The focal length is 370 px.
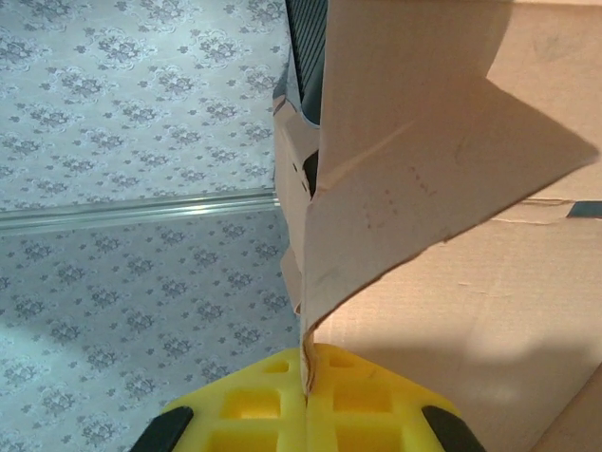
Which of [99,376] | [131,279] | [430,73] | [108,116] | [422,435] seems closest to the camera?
[422,435]

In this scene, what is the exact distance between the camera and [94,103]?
0.560 m

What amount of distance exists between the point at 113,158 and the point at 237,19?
1.140ft

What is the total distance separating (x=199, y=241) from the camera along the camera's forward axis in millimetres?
798

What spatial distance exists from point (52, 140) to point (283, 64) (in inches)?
15.65

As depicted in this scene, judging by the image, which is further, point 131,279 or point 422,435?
point 131,279

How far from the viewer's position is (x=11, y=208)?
73.3cm

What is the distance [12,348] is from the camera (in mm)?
652

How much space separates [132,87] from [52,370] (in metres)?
0.502

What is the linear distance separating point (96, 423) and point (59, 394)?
83 mm

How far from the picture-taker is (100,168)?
68.5 centimetres

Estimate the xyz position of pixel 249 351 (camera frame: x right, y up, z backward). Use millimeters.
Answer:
(-97, -237, -696)

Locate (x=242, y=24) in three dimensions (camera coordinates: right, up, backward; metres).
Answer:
(-0.078, 0.271, -0.495)

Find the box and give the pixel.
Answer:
(425, 141)

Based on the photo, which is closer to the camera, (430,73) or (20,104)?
(430,73)

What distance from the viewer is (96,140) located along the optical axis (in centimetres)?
62.4

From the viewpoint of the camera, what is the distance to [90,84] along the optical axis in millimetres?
533

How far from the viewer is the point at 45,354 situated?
654mm
